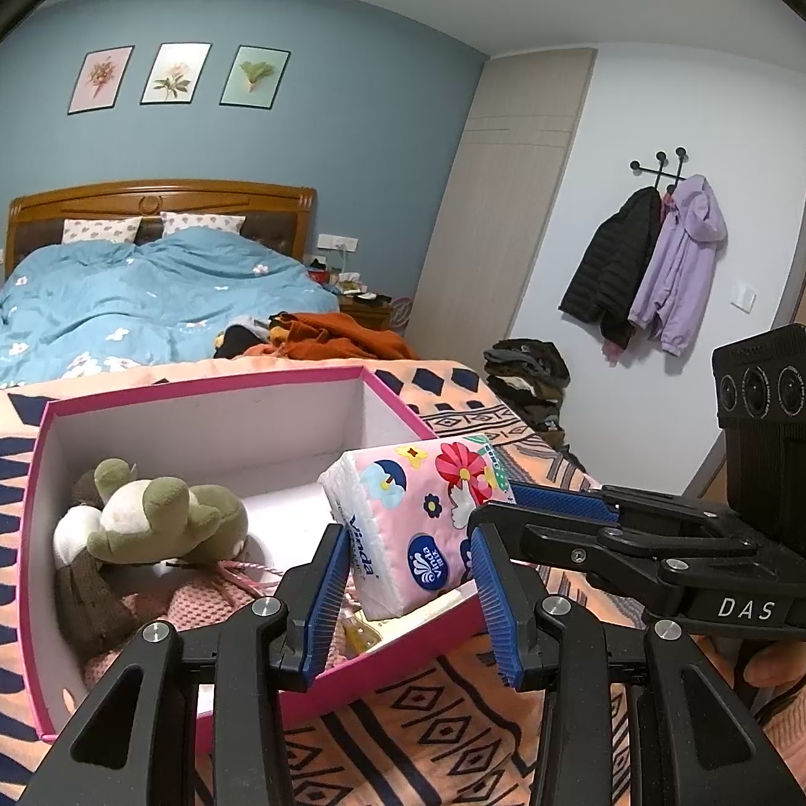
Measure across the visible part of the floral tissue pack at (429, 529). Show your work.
Physical size ≈ 5.0 cm
Endpoints: (401, 444), (450, 589)
Apparent size = sqrt((450 - 401)^2 + (589 - 444)^2) = 153 px
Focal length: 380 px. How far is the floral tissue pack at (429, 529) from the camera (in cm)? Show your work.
Distance from the camera = focal length * physical size / apparent size = 380 * 5.0 / 153 = 12.4 cm
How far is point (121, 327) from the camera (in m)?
0.632
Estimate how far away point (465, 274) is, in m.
2.007
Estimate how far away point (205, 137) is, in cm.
121.6
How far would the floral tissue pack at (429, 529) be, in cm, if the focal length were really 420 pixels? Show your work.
Distance from the camera = focal length * physical size / apparent size = 420 * 5.0 / 153 = 13.7 cm
